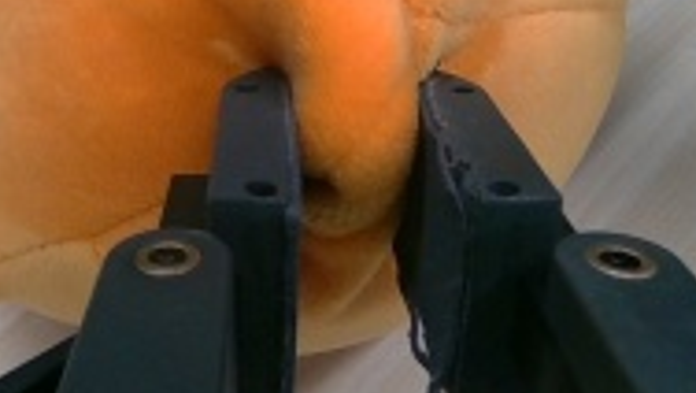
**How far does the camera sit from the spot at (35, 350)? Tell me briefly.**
0.172 meters.

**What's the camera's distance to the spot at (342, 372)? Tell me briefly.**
Looks like 0.182 meters.

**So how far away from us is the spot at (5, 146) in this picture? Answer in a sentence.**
The camera is 0.110 meters from the spot at (5, 146).

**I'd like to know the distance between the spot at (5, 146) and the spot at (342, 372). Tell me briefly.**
About 0.097 meters, straight-line.

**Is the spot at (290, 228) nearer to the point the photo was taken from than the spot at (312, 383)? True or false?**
True.

